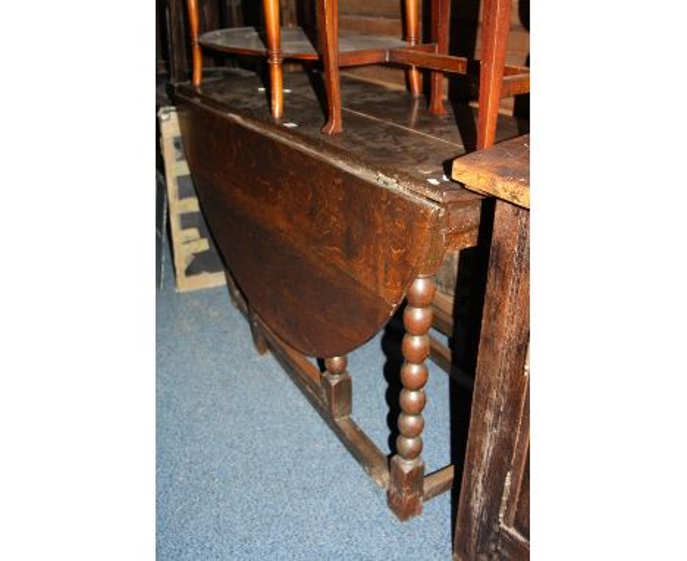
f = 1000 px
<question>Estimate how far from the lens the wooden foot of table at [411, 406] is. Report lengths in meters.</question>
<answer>2.15 m</answer>
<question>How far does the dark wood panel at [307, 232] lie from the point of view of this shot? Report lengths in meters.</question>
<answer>2.20 m</answer>
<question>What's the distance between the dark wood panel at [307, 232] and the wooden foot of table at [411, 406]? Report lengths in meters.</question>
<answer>0.44 m</answer>
